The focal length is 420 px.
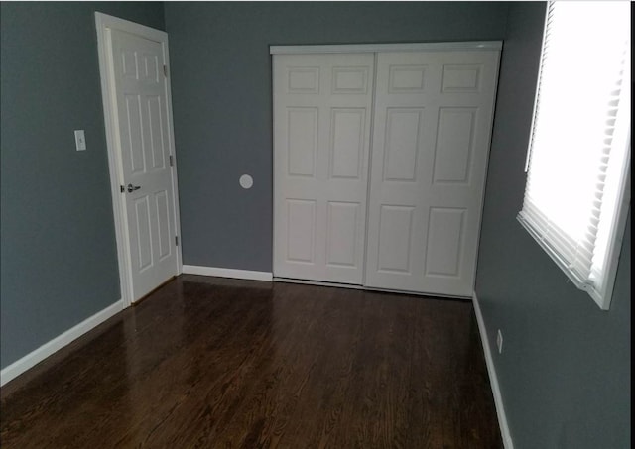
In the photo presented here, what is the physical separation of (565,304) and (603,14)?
0.86 metres

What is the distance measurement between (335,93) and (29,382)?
2.83m

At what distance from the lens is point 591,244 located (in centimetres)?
112

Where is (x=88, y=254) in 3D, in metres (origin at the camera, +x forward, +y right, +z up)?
(2.88, -1.58, -0.21)

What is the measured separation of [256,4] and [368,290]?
256 cm

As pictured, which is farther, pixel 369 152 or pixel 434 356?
pixel 369 152

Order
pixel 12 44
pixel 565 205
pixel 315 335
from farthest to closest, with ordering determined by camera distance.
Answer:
pixel 315 335 → pixel 12 44 → pixel 565 205

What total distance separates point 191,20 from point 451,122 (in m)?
2.28

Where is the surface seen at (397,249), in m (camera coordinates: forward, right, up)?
(3.58, 0.69, -0.21)

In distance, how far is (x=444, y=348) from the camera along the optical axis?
9.09ft

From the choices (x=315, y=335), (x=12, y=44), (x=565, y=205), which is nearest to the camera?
(x=565, y=205)

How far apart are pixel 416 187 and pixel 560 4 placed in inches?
73.7

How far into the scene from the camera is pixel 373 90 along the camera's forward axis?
10.9ft

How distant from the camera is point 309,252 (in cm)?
378

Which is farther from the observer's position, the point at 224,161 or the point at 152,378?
the point at 224,161

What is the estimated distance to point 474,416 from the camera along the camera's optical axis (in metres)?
2.12

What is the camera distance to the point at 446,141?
3.28 meters

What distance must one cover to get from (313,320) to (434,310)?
0.99 m

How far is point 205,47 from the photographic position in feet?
11.5

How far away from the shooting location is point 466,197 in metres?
3.34

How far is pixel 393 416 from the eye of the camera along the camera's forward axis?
6.96 ft

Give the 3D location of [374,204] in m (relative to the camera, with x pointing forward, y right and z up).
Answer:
(3.52, 0.48, 0.17)
